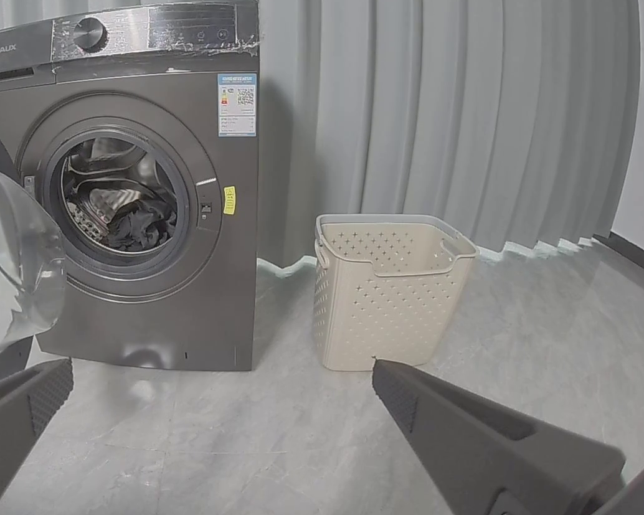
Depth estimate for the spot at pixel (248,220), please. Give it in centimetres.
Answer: 60.8
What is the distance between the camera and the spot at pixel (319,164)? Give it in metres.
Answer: 1.181
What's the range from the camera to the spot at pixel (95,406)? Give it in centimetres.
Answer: 61.8
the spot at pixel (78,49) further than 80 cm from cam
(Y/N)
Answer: N
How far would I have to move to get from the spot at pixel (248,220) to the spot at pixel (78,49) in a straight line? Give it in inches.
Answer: 17.7
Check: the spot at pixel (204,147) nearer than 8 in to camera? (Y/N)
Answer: N
